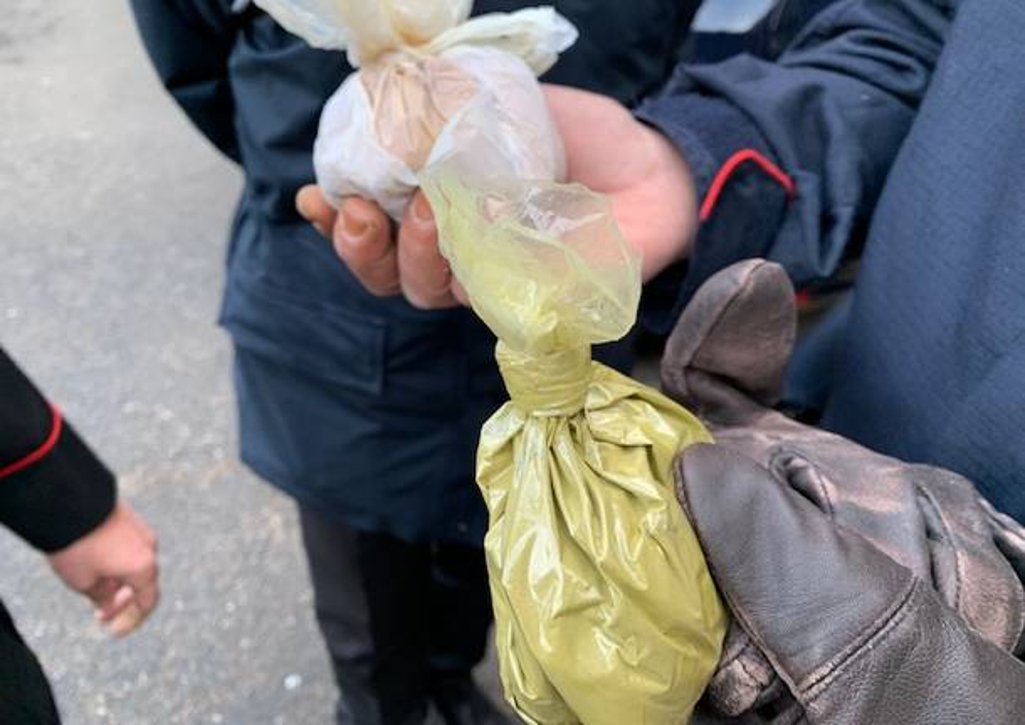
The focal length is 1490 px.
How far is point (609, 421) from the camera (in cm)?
75.5
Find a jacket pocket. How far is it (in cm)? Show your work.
Position in the image: (306, 335)
Opposite edges: (224, 303), (383, 365)
Size in pixels = sqrt((383 - 224)^2 + (365 - 303)^2) = 171 px
Real size ≈ 14.0 cm
Distance from the camera = focal length * real size / size in pixels = 1490 * 14.0 / 171 = 122.0 cm
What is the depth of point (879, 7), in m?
1.047
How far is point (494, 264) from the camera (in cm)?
73.1
